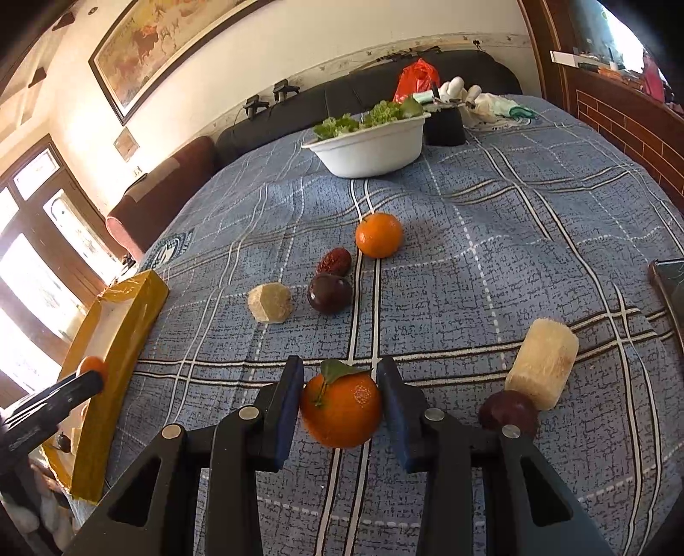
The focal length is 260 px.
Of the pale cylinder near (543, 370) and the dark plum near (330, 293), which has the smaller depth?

The pale cylinder.

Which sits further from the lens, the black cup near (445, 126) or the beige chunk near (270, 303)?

The black cup.

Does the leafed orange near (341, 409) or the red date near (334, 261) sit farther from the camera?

The red date.

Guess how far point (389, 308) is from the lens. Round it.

16 centimetres.

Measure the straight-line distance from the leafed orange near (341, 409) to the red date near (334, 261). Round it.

12 centimetres.

